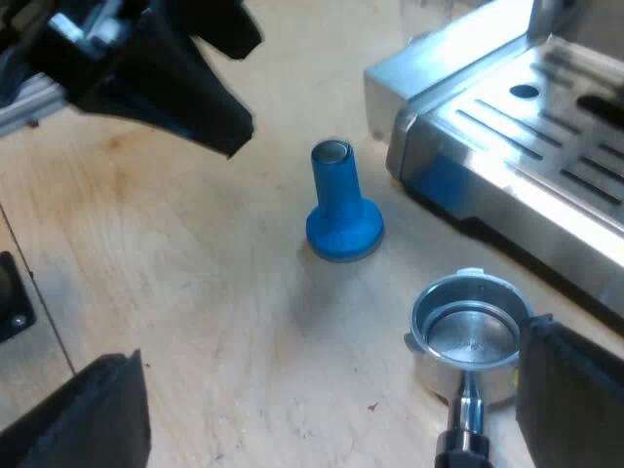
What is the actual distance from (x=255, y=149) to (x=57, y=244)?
0.533 feet

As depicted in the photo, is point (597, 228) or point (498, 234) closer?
point (597, 228)

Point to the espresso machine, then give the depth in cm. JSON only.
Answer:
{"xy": [526, 127], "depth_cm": 34.9}

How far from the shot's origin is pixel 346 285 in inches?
14.36

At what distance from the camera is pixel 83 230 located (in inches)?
17.26

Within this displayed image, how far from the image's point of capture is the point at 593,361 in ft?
0.290

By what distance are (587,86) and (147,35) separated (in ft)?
0.881

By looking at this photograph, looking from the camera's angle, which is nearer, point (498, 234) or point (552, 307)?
point (552, 307)

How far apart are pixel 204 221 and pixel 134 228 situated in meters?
0.052

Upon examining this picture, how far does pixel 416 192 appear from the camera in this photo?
1.343ft

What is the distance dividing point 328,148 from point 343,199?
0.106ft

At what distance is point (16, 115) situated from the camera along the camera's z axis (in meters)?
0.543

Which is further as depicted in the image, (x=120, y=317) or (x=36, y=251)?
(x=36, y=251)

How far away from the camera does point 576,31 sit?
38.8 centimetres

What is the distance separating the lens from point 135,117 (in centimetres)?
25.3

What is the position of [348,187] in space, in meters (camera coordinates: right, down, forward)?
(0.017, -0.034, 0.351)

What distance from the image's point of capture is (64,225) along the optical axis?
445 mm

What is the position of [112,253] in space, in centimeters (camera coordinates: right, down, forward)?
(-14.5, 0.6, 41.7)
